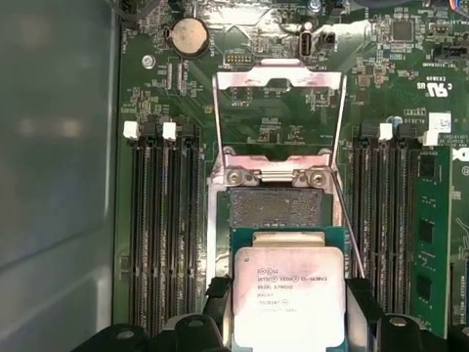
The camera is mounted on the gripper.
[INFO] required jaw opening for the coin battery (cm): 2.3
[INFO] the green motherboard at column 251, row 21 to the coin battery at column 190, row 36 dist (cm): 3.6
